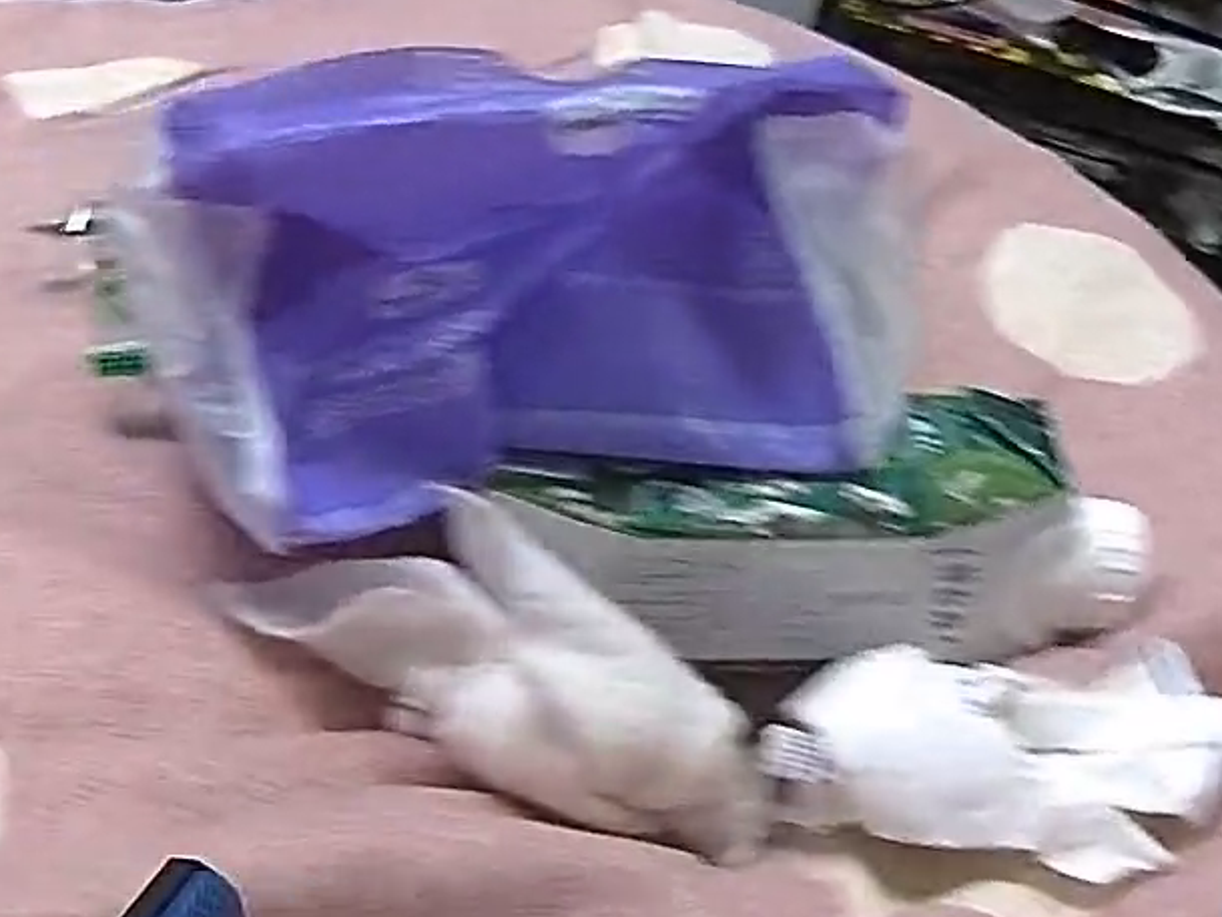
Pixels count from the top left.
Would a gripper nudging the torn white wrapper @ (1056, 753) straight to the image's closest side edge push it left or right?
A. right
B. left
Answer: A. right
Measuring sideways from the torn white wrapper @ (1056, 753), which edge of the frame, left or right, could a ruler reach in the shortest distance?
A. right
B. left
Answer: A. right
